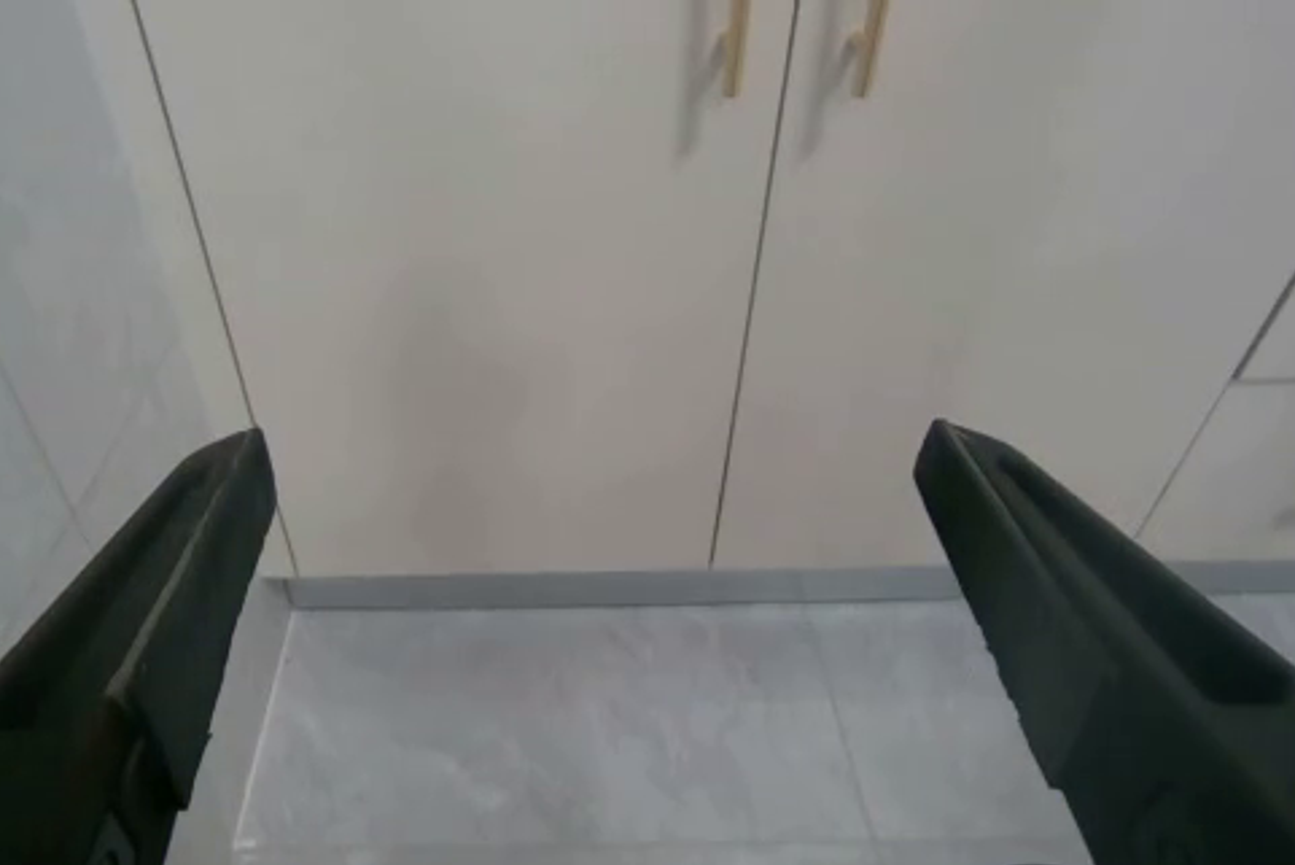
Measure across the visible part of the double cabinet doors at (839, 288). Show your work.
Actual span: about 79.9 cm
Endpoints: (222, 288), (1282, 288)
Apparent span = 1282 - 222 = 1060 px
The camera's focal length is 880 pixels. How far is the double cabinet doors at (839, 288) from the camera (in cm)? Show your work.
Distance = focal length * actual span / apparent span = 880 * 79.9 / 1060 = 66.3 cm
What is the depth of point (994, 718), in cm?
84.9
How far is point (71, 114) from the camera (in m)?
0.537
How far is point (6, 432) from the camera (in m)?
0.488
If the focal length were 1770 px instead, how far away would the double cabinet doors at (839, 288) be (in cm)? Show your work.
Distance = focal length * actual span / apparent span = 1770 * 79.9 / 1060 = 133.4 cm
